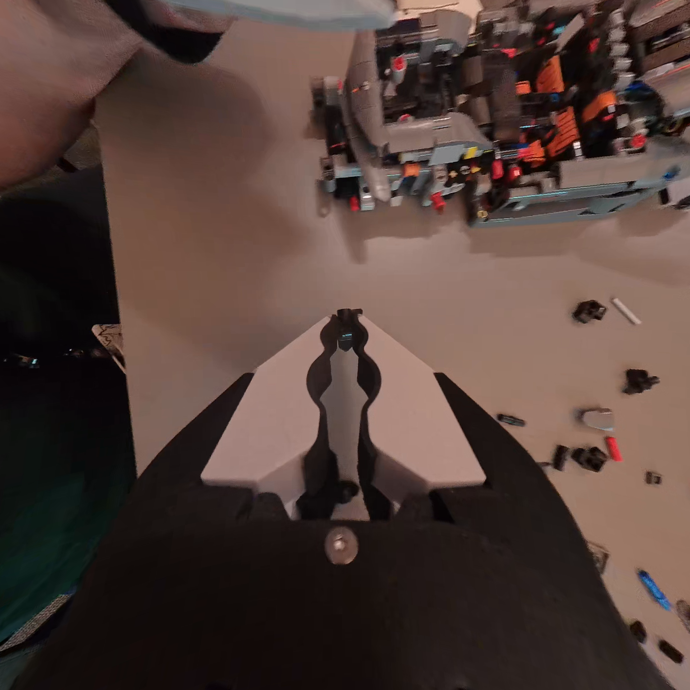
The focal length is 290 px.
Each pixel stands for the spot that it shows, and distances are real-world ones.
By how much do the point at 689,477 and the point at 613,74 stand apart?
25.3 cm

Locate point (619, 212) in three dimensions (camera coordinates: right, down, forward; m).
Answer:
(0.198, -0.095, 0.209)

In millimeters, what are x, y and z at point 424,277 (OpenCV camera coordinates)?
(53, -45, 192)

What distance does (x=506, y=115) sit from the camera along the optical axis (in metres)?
0.16

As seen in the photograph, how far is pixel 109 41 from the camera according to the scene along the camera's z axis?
15.4 centimetres

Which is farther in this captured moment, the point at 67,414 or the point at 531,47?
the point at 67,414

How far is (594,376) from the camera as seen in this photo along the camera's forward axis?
0.646ft

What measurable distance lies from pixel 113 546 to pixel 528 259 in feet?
0.80

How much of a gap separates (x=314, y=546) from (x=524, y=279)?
0.21 meters

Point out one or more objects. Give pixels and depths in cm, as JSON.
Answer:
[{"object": "pale grey worktop", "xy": [231, 284], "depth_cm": 18.1}]

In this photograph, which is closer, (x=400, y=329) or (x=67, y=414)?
(x=400, y=329)

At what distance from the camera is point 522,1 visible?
17.0 cm

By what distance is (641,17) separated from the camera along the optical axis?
0.15m

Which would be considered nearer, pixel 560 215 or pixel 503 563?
pixel 503 563

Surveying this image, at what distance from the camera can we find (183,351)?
6.88 inches

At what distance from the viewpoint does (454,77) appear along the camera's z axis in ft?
0.55

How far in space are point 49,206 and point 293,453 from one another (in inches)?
18.55

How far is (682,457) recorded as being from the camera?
0.20 meters
